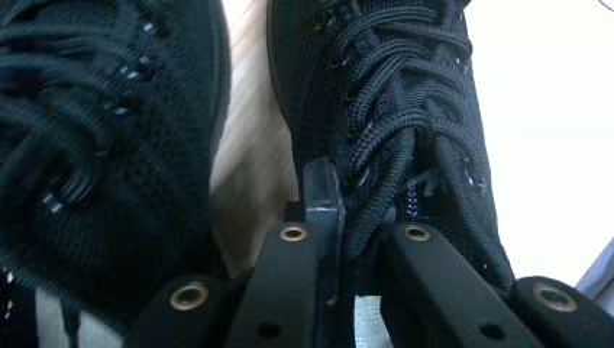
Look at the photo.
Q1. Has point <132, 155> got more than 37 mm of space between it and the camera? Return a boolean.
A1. true

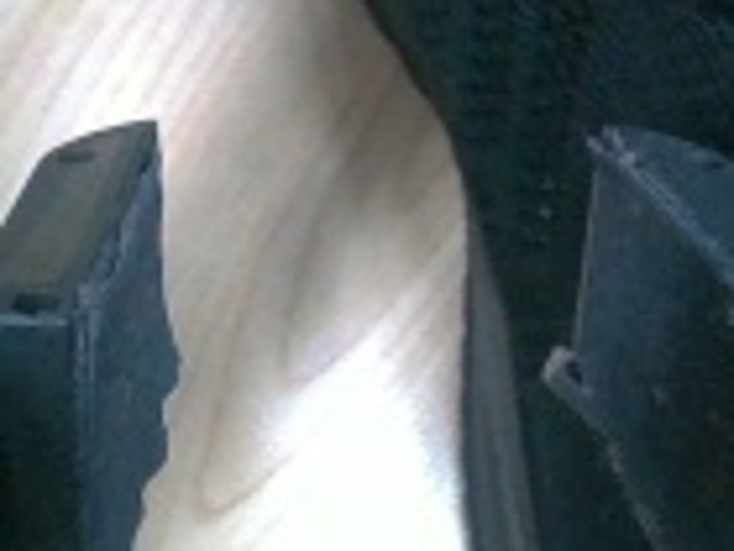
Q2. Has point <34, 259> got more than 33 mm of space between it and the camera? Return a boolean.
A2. true

